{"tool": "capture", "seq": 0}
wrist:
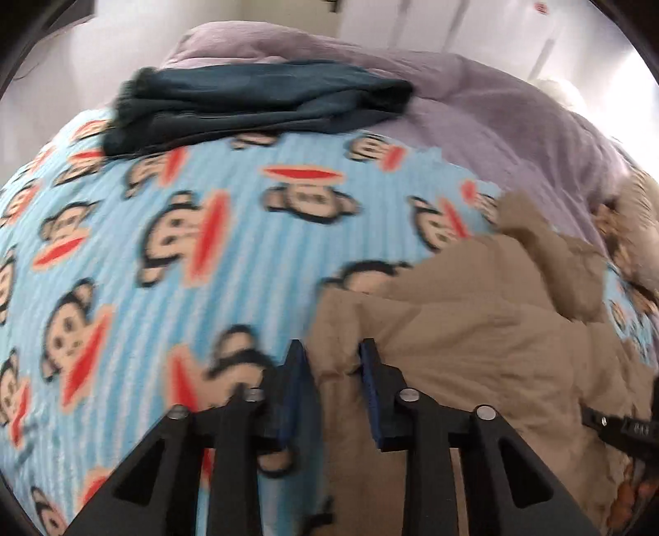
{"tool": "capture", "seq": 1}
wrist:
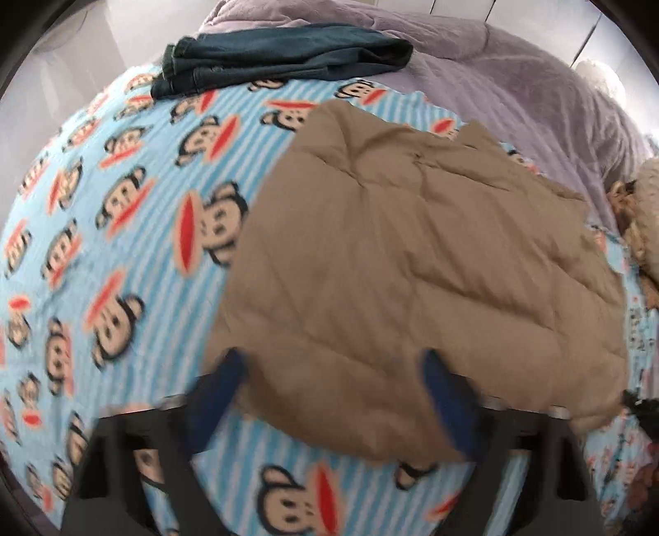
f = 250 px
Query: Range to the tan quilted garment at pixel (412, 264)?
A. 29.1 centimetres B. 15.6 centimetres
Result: B
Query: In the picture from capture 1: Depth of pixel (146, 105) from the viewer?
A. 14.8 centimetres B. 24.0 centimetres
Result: B
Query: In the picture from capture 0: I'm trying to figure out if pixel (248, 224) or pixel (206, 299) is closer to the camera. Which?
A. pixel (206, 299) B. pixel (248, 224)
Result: A
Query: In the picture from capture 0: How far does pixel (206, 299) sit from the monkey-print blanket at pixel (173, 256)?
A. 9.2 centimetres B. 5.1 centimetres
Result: B
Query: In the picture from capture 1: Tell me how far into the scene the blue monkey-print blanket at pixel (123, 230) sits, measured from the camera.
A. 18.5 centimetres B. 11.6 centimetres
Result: A
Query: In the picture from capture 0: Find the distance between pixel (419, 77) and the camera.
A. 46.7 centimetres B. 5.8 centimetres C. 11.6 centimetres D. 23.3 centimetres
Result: A
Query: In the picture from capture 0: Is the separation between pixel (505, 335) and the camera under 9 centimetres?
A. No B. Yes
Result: A
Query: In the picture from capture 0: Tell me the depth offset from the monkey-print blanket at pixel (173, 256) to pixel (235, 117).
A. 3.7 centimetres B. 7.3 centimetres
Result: B
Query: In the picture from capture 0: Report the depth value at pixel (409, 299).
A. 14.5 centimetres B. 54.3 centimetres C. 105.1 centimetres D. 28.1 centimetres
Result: A
